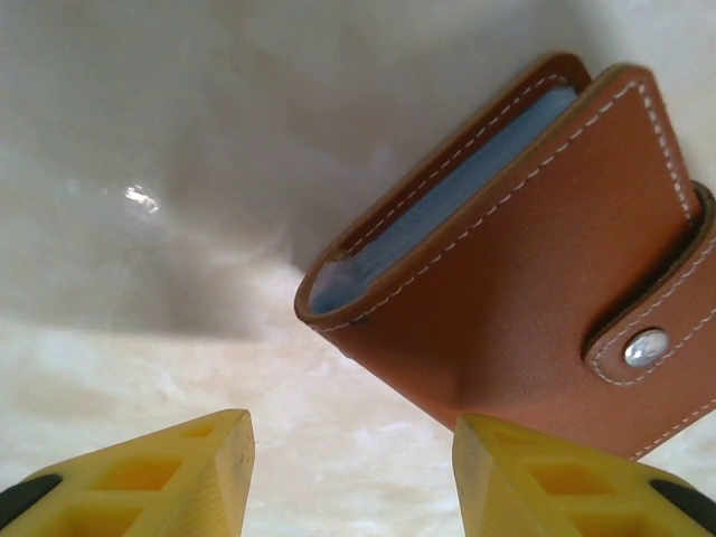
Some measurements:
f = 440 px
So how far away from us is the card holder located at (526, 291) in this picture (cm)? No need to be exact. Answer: 8 centimeters.
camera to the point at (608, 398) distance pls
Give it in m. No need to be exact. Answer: 0.11 meters.
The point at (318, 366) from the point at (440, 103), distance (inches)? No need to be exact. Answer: 3 inches.
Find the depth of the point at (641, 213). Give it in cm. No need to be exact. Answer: 8 centimeters.
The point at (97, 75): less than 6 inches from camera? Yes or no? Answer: Yes.
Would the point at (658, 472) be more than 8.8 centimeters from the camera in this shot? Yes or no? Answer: No.
